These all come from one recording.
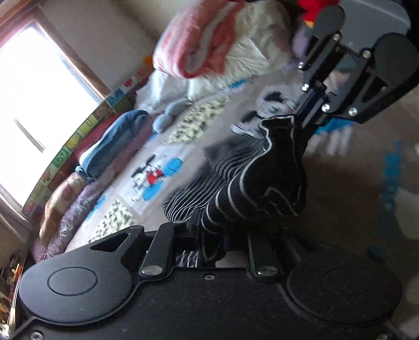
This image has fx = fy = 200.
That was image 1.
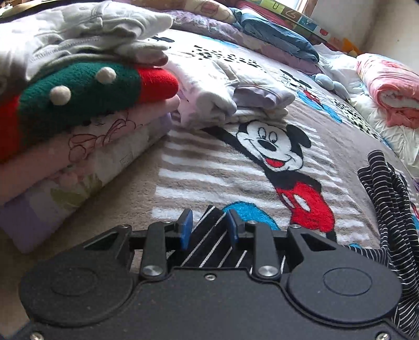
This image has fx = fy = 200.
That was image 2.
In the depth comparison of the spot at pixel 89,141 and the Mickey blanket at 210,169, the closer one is the spot at pixel 89,141.
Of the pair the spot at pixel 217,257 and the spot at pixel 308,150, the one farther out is the spot at pixel 308,150.
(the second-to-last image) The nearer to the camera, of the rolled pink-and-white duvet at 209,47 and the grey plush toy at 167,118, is the rolled pink-and-white duvet.
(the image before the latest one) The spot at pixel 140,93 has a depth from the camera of 1.41 metres.
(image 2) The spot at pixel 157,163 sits 0.19 metres from the camera.
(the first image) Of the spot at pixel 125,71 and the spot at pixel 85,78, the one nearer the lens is the spot at pixel 85,78.
